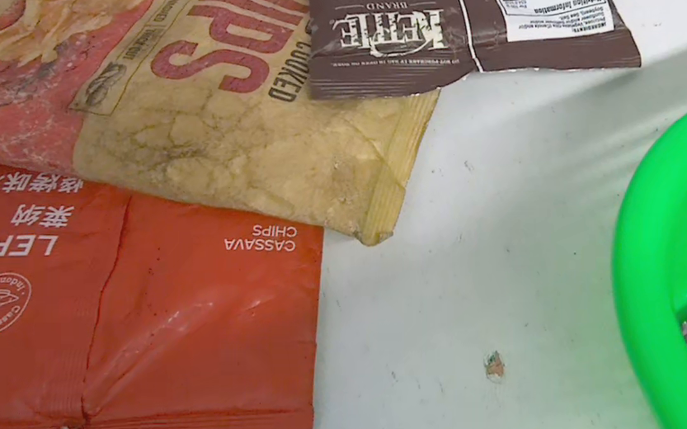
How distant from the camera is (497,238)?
0.847 feet

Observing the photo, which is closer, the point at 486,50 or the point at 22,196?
the point at 486,50

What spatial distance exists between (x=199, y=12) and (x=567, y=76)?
190mm

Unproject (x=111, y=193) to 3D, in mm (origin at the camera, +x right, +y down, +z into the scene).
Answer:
(-98, -10, 289)

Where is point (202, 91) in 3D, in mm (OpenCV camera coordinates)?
(-59, -53, 273)

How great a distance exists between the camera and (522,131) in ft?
0.896

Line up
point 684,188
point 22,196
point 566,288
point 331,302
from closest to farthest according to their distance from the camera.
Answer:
point 684,188, point 566,288, point 331,302, point 22,196

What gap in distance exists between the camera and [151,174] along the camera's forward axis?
0.269 m

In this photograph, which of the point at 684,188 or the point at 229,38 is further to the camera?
the point at 229,38

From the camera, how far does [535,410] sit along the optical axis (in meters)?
0.230

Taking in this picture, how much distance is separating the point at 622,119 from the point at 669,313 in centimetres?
13.9

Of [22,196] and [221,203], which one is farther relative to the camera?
[22,196]

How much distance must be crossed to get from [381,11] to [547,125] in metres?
0.100

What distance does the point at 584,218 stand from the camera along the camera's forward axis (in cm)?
25.0

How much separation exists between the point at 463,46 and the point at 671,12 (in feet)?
0.443

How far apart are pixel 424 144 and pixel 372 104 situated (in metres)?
0.037

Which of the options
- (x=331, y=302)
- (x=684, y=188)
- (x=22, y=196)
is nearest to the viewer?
(x=684, y=188)

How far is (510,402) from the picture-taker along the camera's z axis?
9.20 inches

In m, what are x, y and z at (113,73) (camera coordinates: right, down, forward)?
(-0.099, -0.062, 0.287)

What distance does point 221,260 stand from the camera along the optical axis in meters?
0.264

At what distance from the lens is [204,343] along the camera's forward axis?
25.7 cm

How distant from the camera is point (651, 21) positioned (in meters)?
0.279

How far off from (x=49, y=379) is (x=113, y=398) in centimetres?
2.5
